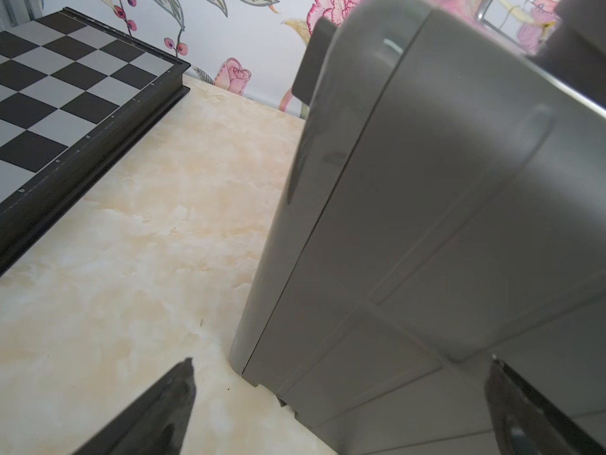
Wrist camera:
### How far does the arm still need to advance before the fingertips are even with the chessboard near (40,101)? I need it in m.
0.233

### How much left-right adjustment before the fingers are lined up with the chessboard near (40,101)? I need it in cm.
28.6 left

